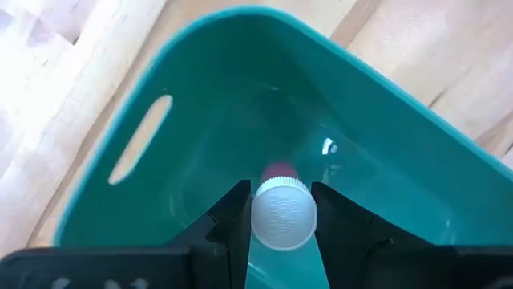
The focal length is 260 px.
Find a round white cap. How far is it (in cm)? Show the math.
Pixel: (284, 207)
Edges: (284, 177), (284, 250)
Apparent size = 250 − 177 = 73 px
True size ≈ 2.8 cm
Depth = focal length × true size / apparent size = 260 × 2.8 / 73 = 10.0 cm
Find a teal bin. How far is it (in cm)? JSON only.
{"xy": [280, 100], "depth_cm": 16.1}
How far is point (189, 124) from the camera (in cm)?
14.3
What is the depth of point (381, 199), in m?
0.168
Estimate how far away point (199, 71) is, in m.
0.110
